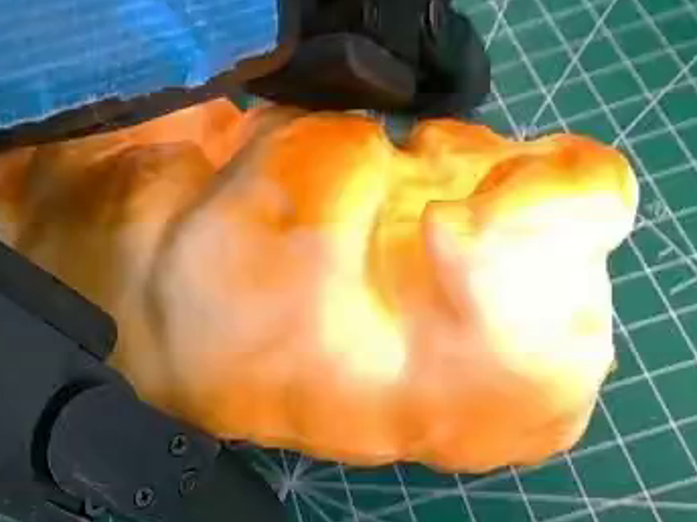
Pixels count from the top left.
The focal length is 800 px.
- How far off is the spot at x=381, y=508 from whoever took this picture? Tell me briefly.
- It's roughly 5.5 inches from the lens.
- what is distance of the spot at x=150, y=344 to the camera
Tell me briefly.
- Close to 4.1 inches.
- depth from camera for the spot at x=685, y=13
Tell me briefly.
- 7.4 inches from the camera.
